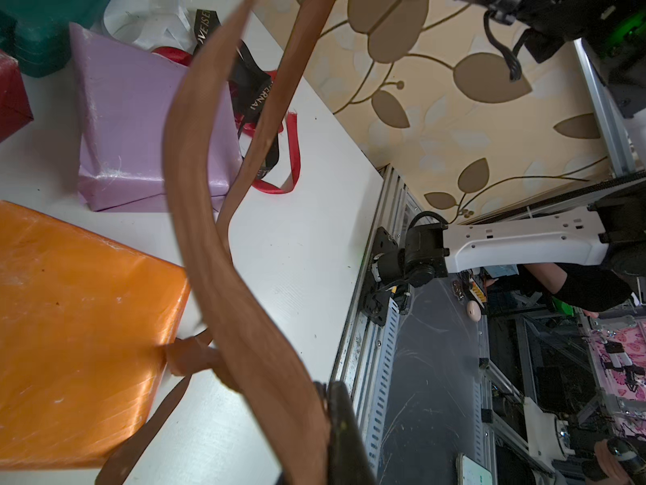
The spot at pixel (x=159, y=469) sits 25.0 centimeters from the camera.
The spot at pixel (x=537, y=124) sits 56.2 centimeters from the camera.
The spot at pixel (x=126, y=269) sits 21.0 centimeters from the camera.
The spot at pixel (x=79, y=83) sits 22.9 centimeters from the camera.
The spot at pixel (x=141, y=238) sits 29.0 centimeters from the camera.
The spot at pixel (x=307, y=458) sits 6.2 centimeters from the camera.
